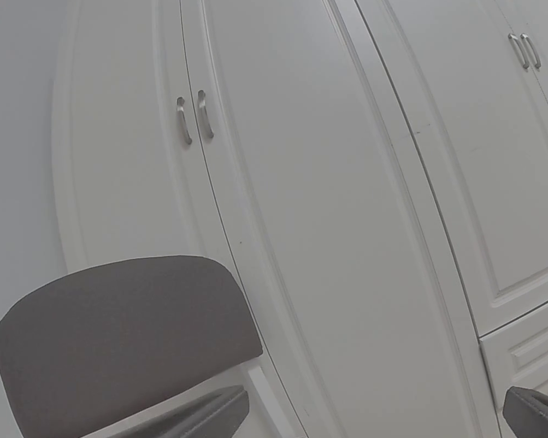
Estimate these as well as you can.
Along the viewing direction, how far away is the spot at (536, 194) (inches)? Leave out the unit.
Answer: 17.2
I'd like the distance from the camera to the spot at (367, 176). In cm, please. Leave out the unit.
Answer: 50.9
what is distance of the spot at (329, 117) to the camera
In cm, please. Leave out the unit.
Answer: 53.6
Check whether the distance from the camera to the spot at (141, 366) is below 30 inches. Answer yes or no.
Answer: Yes.
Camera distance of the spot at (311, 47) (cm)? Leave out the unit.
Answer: 56.3
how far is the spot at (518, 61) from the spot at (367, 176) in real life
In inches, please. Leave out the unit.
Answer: 20.2
